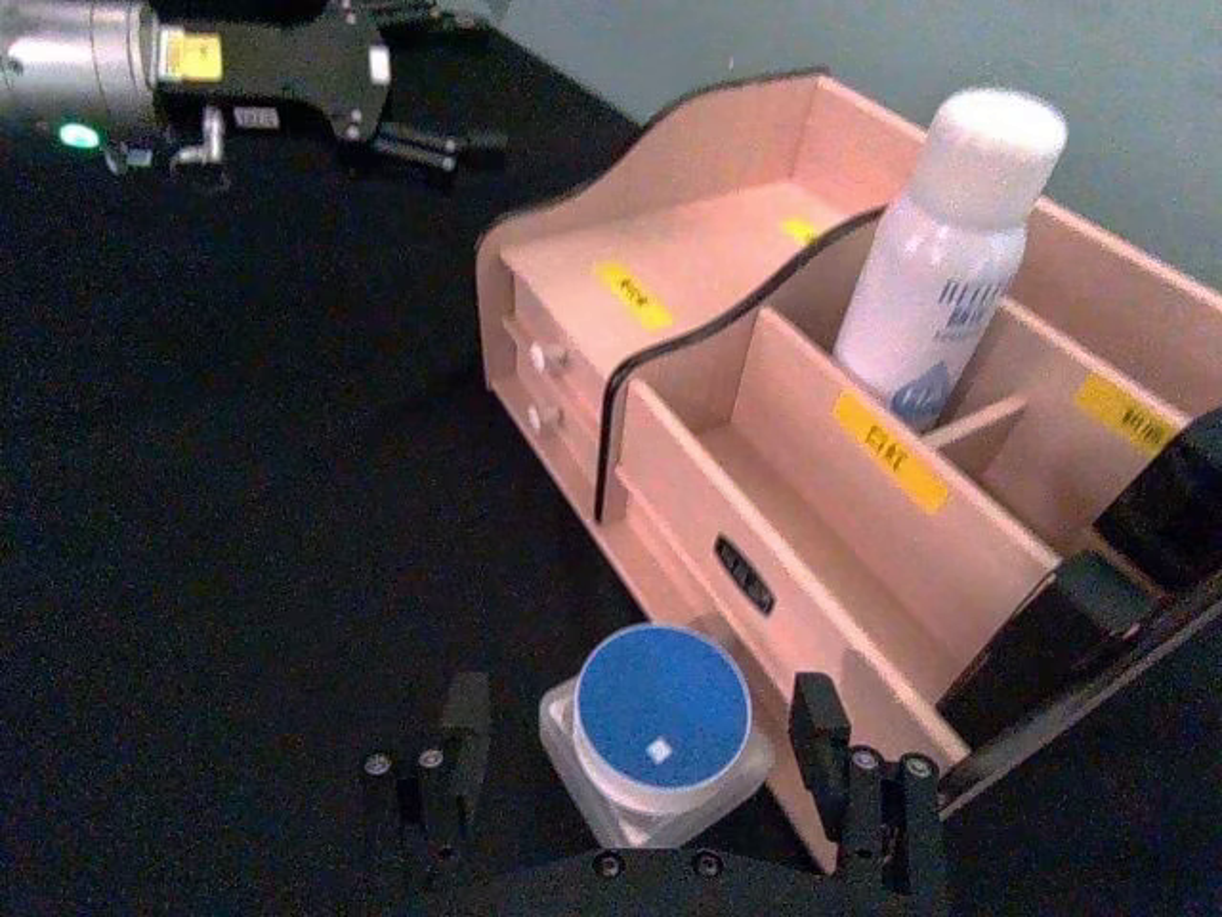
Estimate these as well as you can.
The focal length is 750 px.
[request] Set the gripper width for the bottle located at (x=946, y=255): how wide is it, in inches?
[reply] 1.6 inches.
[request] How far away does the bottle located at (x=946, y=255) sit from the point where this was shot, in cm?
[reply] 21.8 centimetres.
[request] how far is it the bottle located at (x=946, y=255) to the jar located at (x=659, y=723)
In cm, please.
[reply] 16.0 centimetres.
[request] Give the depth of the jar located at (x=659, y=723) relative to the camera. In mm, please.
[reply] 220 millimetres.
